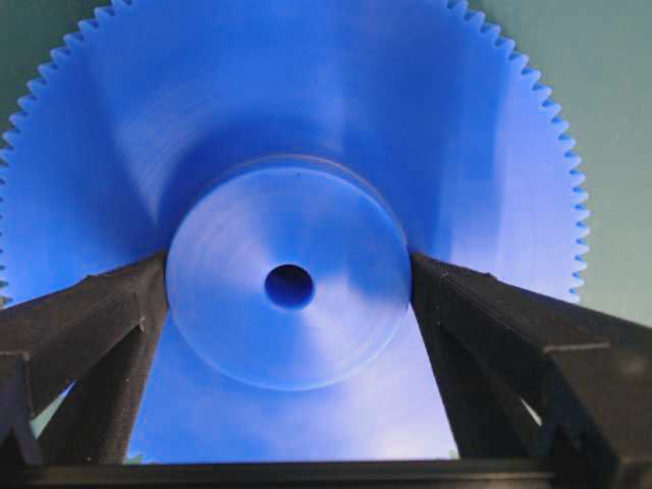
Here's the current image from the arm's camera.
What's the z-distance of the spot at pixel (575,166) from the camera? About 173 mm
Tell me how far into the scene the spot at pixel (300,83) sits, measured from the camera. About 162 mm
Guess how far the spot at pixel (197,311) is from the lens. About 167 mm
So how far is the spot at pixel (98,270) from the spot at pixel (197,311)? About 35 mm
